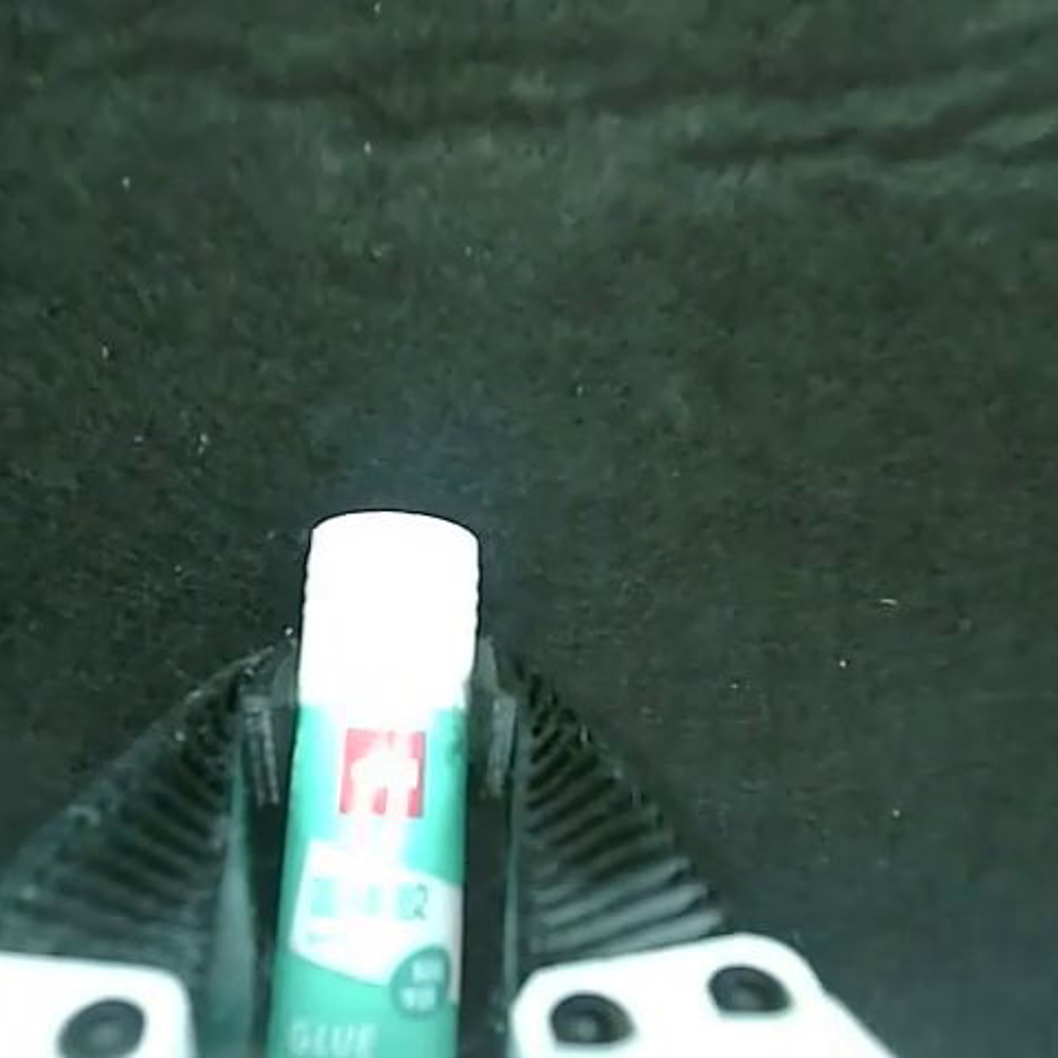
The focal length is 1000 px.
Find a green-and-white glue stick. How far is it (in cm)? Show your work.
Location: (375, 843)
Opposite edges: (292, 782), (464, 790)
Span in pixels = sqrt((464 - 292)^2 + (790 - 782)^2) = 172 px
Physical span ≈ 2.0 cm
Distance = focal length * physical span / span in pixels = 1000 * 2.0 / 172 = 11.6 cm
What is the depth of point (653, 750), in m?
0.156
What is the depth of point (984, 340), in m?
0.147
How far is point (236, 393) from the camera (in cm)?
14.4
